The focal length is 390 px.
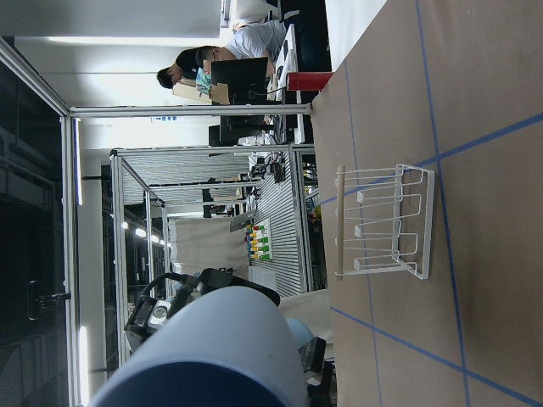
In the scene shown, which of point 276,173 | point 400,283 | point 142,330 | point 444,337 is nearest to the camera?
point 142,330

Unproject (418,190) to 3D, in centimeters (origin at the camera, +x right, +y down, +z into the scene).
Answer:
(31.1, -2.5, 82.8)

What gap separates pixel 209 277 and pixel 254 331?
0.874 feet

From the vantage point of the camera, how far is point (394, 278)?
974 millimetres

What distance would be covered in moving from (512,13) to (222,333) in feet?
2.087

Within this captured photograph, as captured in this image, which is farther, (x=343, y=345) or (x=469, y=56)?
(x=343, y=345)

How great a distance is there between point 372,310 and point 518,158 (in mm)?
673

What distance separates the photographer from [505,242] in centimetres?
59.9

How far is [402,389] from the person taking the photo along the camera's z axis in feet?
3.175

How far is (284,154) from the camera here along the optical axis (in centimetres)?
226.4

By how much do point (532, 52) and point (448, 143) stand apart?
0.219 meters

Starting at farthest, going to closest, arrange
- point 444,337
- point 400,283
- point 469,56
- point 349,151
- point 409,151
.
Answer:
point 349,151
point 400,283
point 409,151
point 444,337
point 469,56

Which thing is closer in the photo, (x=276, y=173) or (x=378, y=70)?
(x=378, y=70)

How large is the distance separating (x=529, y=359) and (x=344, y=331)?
32.66 inches

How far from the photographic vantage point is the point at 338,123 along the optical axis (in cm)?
128.4

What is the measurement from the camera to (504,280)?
607mm

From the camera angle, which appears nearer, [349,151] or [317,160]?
[349,151]

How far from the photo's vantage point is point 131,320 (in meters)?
0.265

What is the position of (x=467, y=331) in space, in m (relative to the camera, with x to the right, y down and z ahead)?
(0.352, 0.233, 0.702)

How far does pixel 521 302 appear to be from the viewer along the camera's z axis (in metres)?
0.575

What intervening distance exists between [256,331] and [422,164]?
0.754m

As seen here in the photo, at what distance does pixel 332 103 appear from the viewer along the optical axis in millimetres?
1326

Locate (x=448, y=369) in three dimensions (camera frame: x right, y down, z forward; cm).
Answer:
(34.7, 32.9, 76.7)
